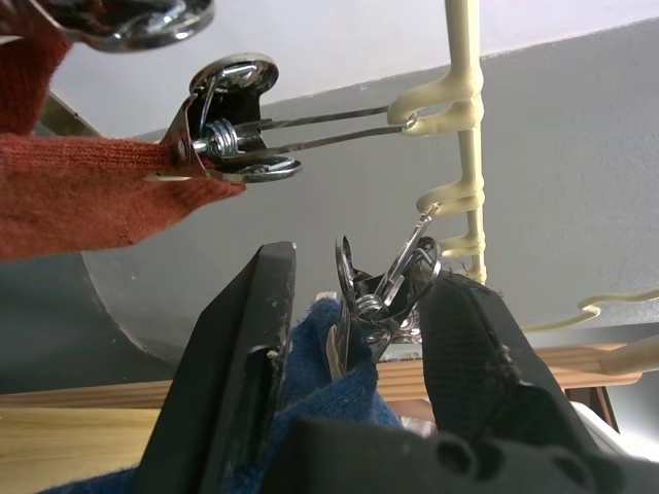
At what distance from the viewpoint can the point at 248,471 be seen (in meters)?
0.056

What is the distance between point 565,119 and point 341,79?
15.73 inches

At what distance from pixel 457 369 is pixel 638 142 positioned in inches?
30.17

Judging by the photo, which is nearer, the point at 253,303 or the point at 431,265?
the point at 253,303

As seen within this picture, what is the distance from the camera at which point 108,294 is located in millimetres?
871

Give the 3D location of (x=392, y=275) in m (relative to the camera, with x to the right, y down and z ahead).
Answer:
(0.016, 0.008, 0.105)

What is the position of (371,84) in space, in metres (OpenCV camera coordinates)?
(0.079, -0.307, 0.775)

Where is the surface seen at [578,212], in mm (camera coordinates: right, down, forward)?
(408, -55, 660)

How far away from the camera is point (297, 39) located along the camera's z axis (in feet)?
2.266

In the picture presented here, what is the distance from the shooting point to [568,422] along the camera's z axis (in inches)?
2.32

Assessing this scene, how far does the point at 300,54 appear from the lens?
2.356 feet

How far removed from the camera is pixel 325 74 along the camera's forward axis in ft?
2.489

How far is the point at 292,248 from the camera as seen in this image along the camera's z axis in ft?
0.313

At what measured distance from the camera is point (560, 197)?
66.7 centimetres

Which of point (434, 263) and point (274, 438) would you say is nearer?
point (274, 438)

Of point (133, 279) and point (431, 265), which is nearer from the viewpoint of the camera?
point (431, 265)

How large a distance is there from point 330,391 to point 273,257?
1.23 inches

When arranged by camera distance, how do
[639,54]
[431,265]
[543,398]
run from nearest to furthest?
[543,398]
[431,265]
[639,54]

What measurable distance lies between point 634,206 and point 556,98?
21.8 centimetres

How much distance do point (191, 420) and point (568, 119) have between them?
0.781 m

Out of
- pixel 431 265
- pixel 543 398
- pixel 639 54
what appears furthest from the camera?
pixel 639 54

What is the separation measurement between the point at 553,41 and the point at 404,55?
0.255 meters

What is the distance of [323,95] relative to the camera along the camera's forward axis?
2.604 feet
